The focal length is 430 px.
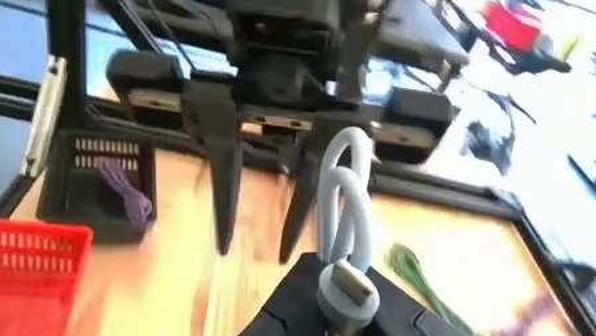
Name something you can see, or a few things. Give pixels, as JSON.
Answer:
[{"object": "white USB cable", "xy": [346, 230]}]

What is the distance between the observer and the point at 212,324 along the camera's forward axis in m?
0.432

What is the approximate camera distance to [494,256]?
65.6 cm

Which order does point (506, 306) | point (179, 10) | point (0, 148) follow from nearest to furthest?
point (506, 306), point (179, 10), point (0, 148)

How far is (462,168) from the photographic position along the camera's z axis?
0.825 meters

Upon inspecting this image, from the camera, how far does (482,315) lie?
54.7cm

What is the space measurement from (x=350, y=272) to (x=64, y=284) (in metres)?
0.419

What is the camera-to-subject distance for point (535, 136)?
11.305 feet

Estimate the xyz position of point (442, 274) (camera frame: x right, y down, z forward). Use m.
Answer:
(0.199, 0.147, 0.592)

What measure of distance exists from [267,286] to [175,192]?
0.603 feet

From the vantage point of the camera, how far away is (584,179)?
3067 millimetres

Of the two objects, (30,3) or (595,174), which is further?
(595,174)

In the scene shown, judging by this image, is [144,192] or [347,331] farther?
[144,192]

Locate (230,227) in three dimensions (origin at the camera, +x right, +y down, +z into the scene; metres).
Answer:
(-0.035, 0.030, 0.218)

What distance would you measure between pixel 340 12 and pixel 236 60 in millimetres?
64

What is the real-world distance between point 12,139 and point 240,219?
5.401 ft

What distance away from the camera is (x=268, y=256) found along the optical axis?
0.528 metres

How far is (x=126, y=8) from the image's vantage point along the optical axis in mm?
526
